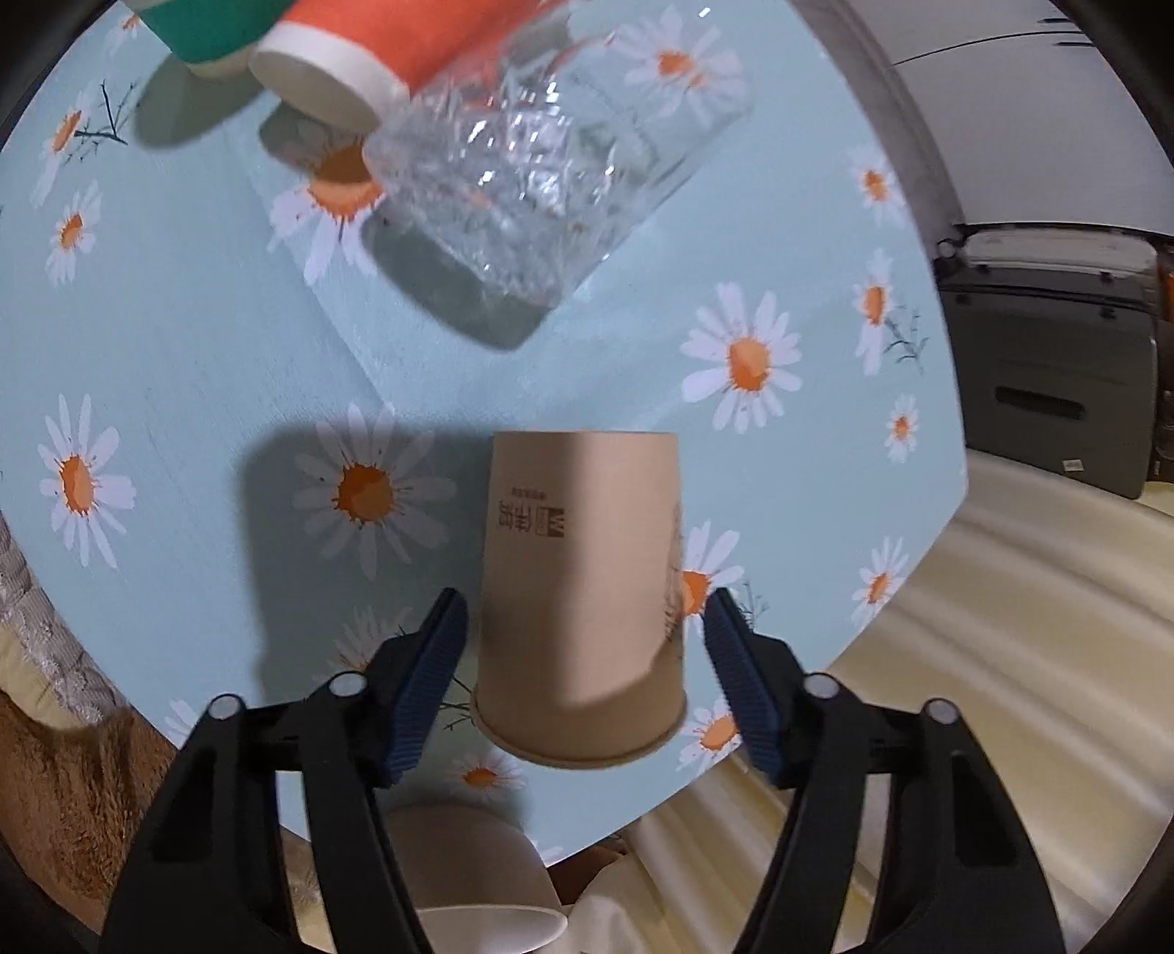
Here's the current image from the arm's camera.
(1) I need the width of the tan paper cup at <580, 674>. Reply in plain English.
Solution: 5.2cm or so.
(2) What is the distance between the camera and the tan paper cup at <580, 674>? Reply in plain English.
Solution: Approximately 10.1cm.
